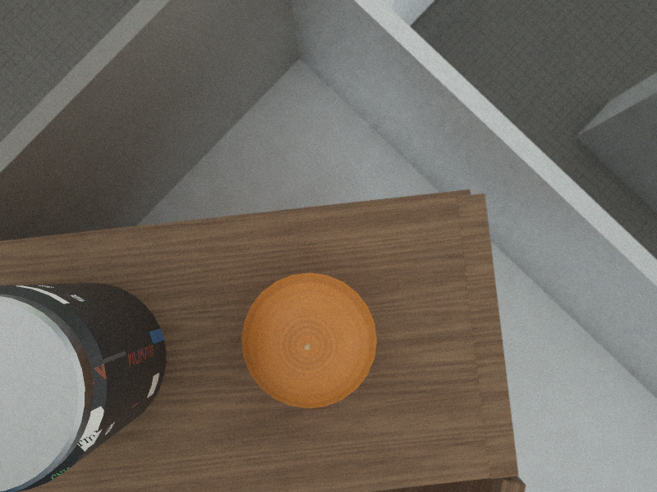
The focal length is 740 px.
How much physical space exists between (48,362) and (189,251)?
0.510ft

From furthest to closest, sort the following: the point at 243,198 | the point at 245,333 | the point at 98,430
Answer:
the point at 243,198 > the point at 245,333 > the point at 98,430

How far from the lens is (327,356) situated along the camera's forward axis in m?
0.38

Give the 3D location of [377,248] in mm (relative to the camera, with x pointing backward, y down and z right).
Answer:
(-448, 2, 30)

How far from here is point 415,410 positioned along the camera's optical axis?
1.456 ft

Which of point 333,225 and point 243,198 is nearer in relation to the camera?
point 333,225

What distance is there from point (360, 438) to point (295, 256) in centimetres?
11.6

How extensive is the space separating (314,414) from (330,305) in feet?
0.31

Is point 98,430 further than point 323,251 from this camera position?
No

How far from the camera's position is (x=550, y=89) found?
7.067 ft

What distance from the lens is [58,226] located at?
3.015ft

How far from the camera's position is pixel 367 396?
1.457ft

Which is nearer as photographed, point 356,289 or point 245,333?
point 245,333

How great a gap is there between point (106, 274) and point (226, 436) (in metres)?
0.12

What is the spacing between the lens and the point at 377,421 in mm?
444

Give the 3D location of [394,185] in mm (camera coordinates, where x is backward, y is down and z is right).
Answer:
(-1219, -100, 109)

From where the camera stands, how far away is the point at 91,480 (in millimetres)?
442

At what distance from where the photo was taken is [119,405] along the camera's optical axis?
1.134 ft

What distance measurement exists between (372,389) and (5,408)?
0.21 meters

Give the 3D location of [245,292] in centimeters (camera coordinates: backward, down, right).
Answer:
(-44.7, 2.8, -5.0)

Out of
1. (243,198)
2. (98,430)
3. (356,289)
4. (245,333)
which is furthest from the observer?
(243,198)

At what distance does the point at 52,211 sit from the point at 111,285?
18.57 inches

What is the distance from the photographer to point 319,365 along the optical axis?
37.8 cm
